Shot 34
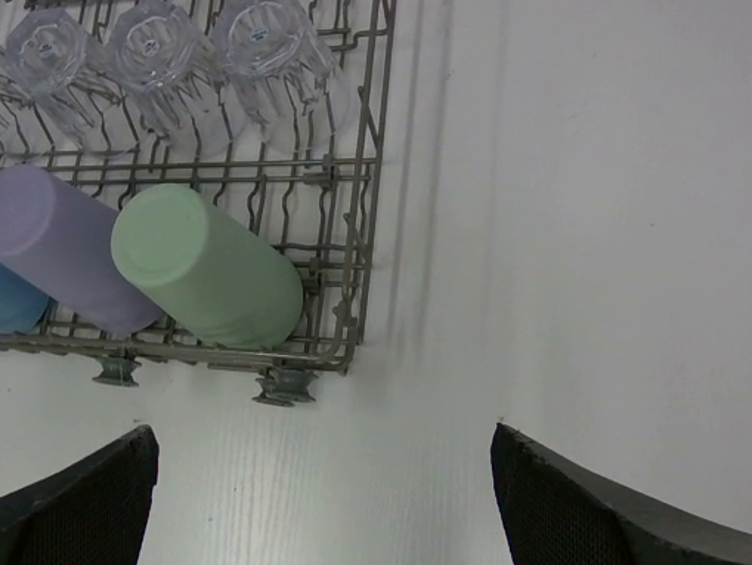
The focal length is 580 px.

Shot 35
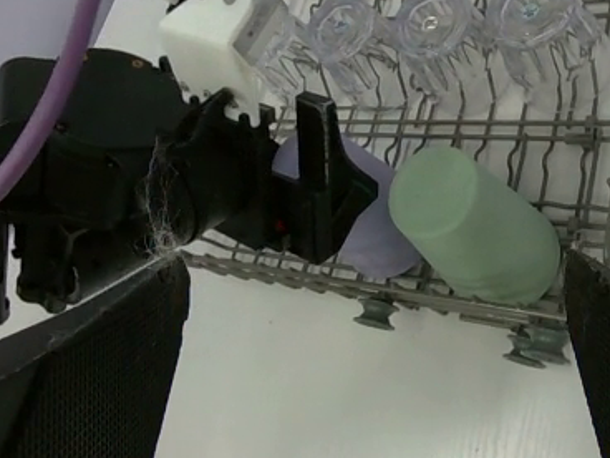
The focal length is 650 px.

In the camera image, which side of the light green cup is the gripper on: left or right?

Left.

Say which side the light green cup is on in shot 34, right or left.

Left.

